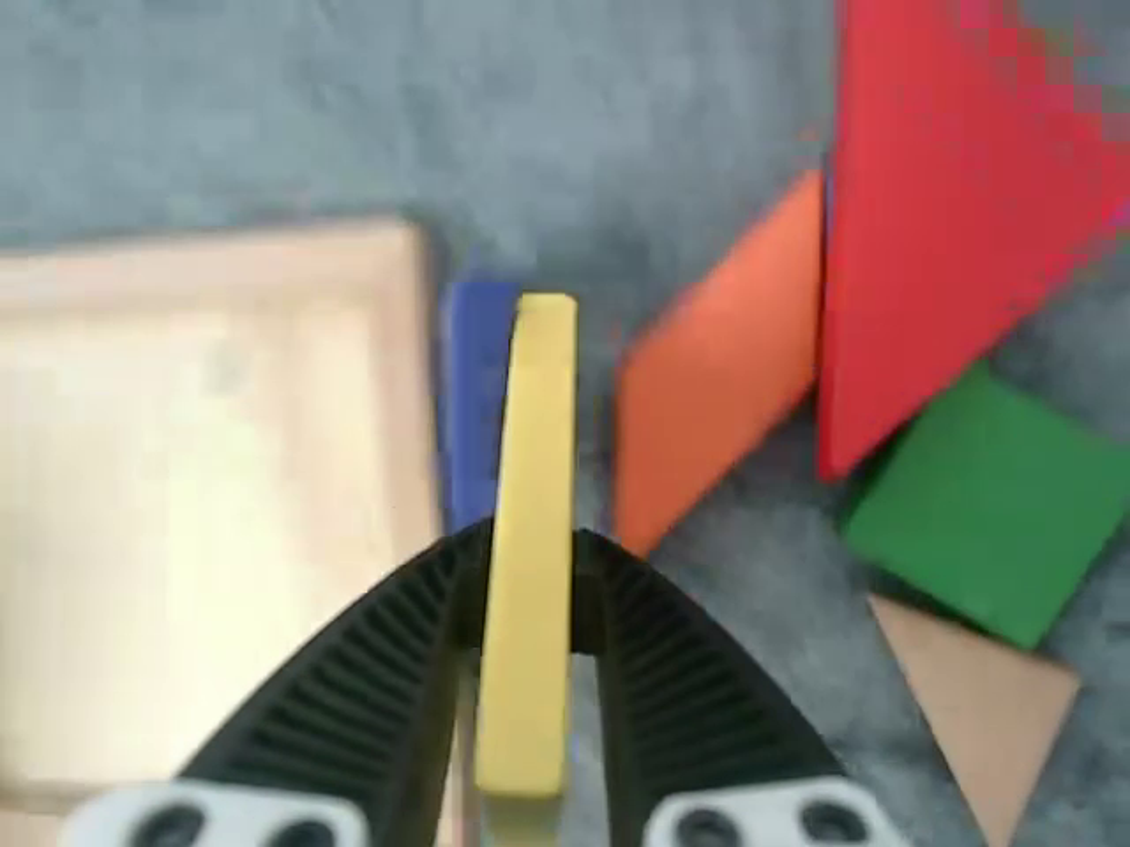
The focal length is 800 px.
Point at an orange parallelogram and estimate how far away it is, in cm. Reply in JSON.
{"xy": [715, 389], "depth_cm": 14.1}
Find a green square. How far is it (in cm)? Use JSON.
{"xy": [991, 503], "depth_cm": 13.7}
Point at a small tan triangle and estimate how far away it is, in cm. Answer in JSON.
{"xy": [980, 697], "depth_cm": 13.8}
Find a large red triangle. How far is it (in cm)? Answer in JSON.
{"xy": [936, 212], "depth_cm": 13.2}
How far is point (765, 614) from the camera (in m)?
0.149
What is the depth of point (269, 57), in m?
0.165
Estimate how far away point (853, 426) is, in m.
0.133
